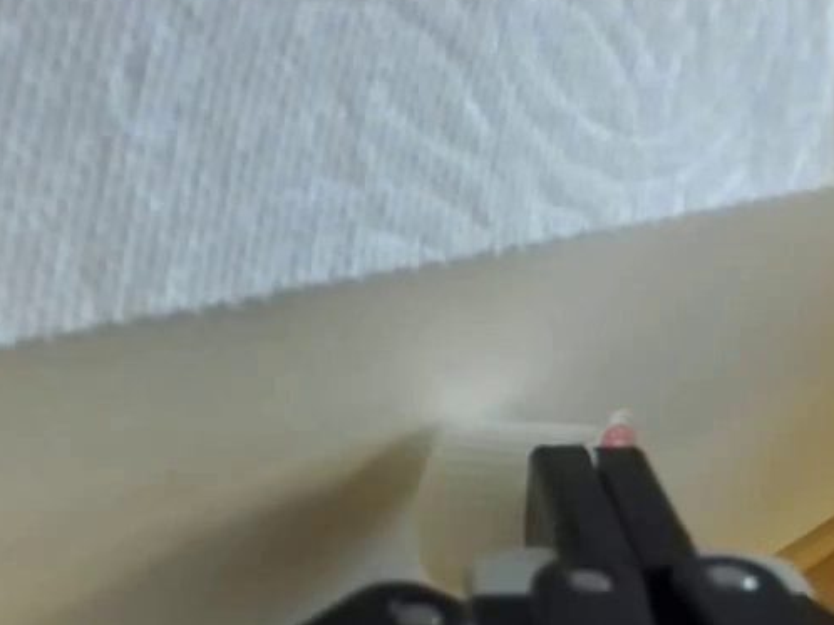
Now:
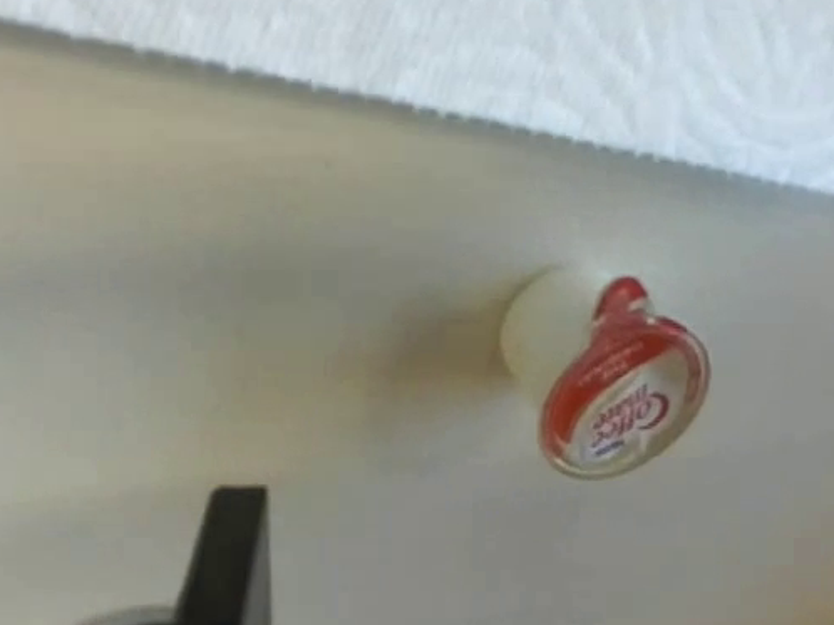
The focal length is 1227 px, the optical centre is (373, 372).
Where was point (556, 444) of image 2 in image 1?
out of view
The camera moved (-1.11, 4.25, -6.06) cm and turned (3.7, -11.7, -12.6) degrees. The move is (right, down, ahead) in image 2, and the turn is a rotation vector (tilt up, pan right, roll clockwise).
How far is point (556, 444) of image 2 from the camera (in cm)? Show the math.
Match in image 1: out of view, so can't triangulate
Depth by eye ≈ 23.0 cm
